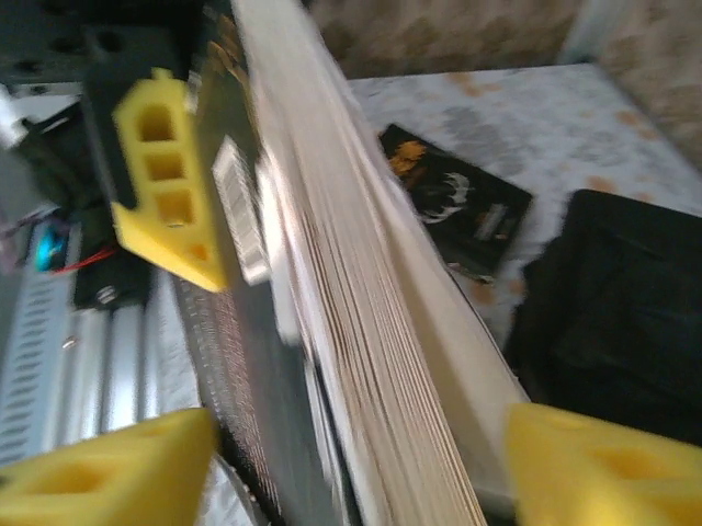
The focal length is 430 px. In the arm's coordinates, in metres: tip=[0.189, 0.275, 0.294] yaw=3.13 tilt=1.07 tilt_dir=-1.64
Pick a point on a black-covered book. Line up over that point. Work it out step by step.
Black-covered book: pixel (472, 210)
Spot straight below the gripper: (359, 425)
Error right in the picture ≈ 0.163 m
Error up in the picture ≈ 0.312 m
Picture right, in the arm's axes = (cos(yaw), sin(yaw)) = (cos(3.13), sin(3.13)) = (-1.000, 0.012)
Picture up, in the arm's axes = (-sin(yaw), cos(yaw)) = (-0.012, -1.000)
Move = error right * picture right + error up * picture up = 0.163 * (-1.000, 0.012) + 0.312 * (-0.012, -1.000) = (-0.167, -0.310) m
New position = tip + move = (0.189, 0.275) + (-0.167, -0.310) = (0.022, -0.035) m
Distance to move = sqrt((-0.167)^2 + (-0.310)^2) = 0.352 m
Already lined up (within 0.02 m)? 0.352 >= 0.02, so no
